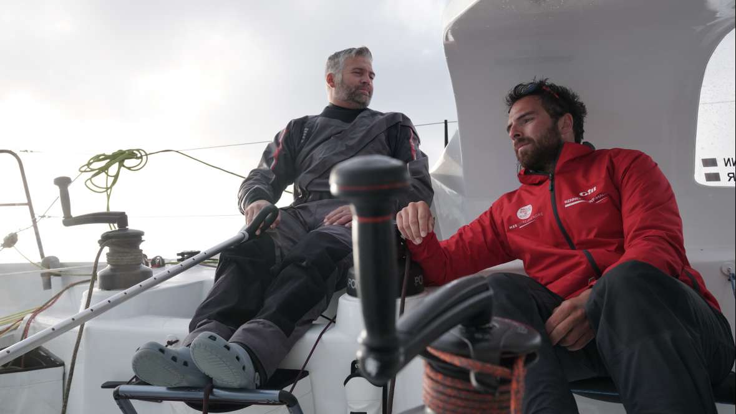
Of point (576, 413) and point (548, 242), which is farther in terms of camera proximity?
point (548, 242)

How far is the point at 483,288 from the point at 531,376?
1.48 feet

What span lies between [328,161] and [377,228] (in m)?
1.41

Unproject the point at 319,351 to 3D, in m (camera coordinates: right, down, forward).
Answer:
(-0.11, 0.31, 1.15)

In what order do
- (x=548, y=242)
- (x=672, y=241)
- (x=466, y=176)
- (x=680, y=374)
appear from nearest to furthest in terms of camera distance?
(x=680, y=374) → (x=672, y=241) → (x=548, y=242) → (x=466, y=176)

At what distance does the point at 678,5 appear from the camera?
138 cm

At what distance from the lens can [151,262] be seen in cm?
211

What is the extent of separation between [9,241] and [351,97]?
1776mm

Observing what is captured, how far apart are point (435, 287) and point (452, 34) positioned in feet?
2.27

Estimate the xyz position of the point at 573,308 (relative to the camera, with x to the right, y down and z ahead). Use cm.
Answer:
(33, 17, 87)

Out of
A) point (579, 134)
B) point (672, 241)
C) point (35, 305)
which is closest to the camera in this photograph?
point (672, 241)

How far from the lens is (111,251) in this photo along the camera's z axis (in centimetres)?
153

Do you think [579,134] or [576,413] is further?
[579,134]

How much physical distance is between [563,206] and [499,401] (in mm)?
897

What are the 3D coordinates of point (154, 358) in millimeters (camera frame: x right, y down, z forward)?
(-378, 270, 952)

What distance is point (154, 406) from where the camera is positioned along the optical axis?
4.15ft

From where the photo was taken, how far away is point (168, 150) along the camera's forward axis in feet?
6.61

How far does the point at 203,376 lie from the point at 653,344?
767 millimetres

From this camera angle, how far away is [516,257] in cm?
135

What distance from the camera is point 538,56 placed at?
1.56m

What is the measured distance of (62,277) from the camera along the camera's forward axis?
2.26 meters

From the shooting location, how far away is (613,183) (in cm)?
117

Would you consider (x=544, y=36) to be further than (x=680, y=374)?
Yes
